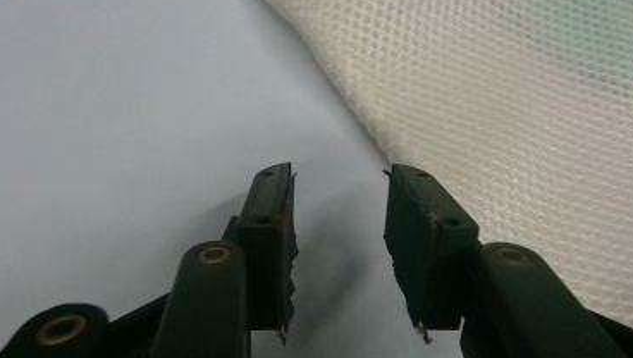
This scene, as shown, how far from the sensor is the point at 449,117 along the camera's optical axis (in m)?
0.14

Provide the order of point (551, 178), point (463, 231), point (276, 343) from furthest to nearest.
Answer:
point (551, 178) > point (276, 343) > point (463, 231)

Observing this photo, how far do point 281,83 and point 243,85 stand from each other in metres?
0.01

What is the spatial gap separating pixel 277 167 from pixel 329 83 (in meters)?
0.07

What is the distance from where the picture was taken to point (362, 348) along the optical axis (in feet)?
0.36

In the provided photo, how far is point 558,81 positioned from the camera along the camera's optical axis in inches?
6.16

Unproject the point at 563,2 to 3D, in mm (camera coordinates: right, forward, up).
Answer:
(108, 167, 77)

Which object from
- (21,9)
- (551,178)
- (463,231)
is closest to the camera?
(463,231)

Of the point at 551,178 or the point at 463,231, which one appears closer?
the point at 463,231

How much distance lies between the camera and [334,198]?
0.428 ft

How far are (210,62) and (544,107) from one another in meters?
0.14

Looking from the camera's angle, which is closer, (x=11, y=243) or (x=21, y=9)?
(x=11, y=243)

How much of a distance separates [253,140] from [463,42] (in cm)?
9.7

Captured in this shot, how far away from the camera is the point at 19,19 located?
0.512 feet

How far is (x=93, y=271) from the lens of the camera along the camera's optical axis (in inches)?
4.50

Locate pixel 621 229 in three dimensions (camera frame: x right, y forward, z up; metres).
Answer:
(0.105, 0.131, -0.018)

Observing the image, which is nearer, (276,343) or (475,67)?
(276,343)

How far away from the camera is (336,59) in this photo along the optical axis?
0.15 metres

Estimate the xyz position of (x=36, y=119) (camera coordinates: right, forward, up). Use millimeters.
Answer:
(-105, 136, 22)

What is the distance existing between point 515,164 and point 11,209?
176mm

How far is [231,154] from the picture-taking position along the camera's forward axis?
0.444 feet

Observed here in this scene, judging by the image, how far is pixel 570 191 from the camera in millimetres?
136
